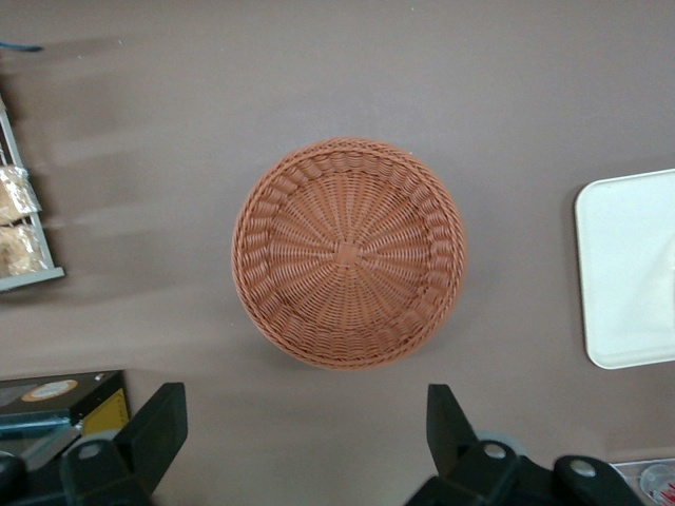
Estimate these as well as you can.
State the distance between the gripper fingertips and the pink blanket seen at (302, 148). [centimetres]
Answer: I can't see the pink blanket here.
